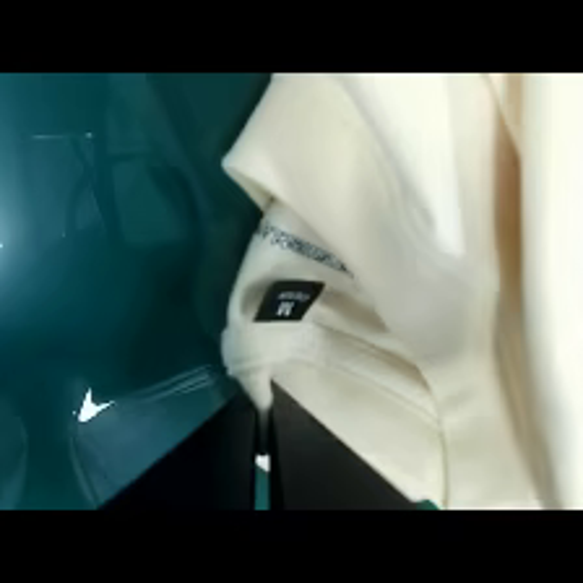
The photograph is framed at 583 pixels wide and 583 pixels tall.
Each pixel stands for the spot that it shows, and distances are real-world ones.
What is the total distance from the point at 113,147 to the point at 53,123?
0.045 ft

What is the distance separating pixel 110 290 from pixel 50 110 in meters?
0.043

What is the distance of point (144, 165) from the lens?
148 mm

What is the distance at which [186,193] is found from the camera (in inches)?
5.99

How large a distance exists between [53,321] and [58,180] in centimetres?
3.4

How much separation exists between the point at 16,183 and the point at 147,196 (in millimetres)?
29

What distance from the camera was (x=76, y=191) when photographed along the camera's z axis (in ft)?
0.475

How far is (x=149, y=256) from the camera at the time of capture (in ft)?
0.505

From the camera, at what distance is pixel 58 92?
13.8 cm

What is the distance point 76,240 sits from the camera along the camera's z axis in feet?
0.485

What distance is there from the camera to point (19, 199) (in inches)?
5.57

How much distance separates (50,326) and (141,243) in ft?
0.098

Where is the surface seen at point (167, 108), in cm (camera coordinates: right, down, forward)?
(-2.4, -4.5, 14.5)

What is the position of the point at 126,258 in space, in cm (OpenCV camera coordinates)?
(-3.5, -1.0, 15.3)

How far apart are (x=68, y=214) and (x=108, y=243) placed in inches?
0.44

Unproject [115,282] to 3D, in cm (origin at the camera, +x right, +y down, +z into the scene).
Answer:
(-3.8, -0.5, 15.3)

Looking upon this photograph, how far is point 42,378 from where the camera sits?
15.4cm

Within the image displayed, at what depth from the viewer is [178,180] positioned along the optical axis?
0.494 feet
